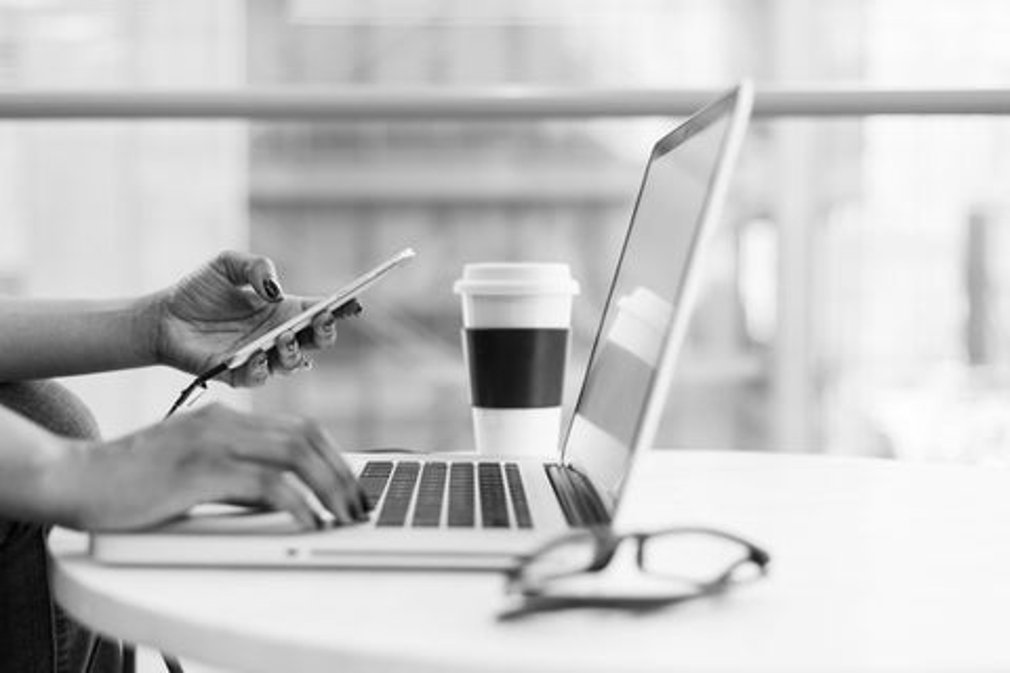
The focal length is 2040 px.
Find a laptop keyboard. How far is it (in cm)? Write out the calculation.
Position in the image: (447, 495)
Opposite edges: (362, 486), (527, 501)
Size in the image = sqrt((527 - 362)^2 + (501 - 486)^2) = 166 px
Physical size: about 8.5 cm
Distance from the camera = focal length * physical size / size in the image = 2040 * 8.5 / 166 = 104.5 cm
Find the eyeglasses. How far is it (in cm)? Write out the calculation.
Position in the image: (638, 581)
Opposite edges: (508, 581), (769, 556)
Size in the image = sqrt((769 - 508)^2 + (581 - 556)^2) = 262 px
Physical size: about 11.7 cm
Distance from the camera = focal length * physical size / size in the image = 2040 * 11.7 / 262 = 91.1 cm
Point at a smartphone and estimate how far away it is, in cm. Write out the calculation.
Position in the image: (318, 308)
Opposite edges: (226, 364), (413, 251)
Size in the image = sqrt((413 - 226)^2 + (364 - 251)^2) = 218 px
Physical size: about 12.6 cm
Distance from the camera = focal length * physical size / size in the image = 2040 * 12.6 / 218 = 117.9 cm
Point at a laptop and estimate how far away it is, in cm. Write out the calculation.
Position in the image: (514, 486)
Opposite edges: (110, 562), (748, 114)
Size in the image = sqrt((748 - 110)^2 + (562 - 114)^2) = 780 px
Physical size: about 39.3 cm
Distance from the camera = focal length * physical size / size in the image = 2040 * 39.3 / 780 = 102.8 cm
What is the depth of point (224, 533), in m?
0.943
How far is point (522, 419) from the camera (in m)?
1.329
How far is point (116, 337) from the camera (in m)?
1.344
